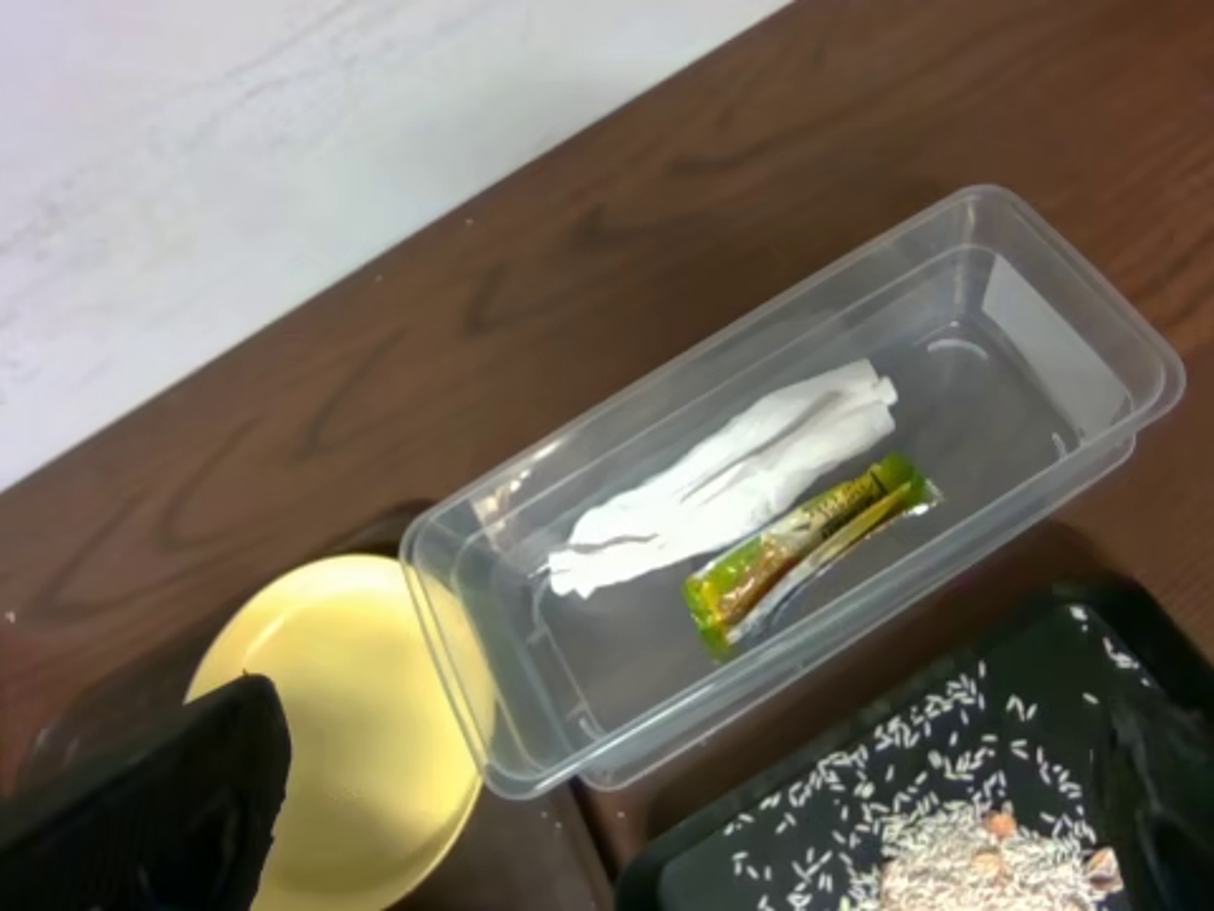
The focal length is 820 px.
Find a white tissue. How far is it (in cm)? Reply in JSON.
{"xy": [815, 421], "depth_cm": 42.3}
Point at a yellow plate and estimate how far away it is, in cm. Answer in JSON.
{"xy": [324, 633], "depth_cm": 46.9}
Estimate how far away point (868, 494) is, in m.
0.408
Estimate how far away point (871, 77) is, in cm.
52.9
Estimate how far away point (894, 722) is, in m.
0.388
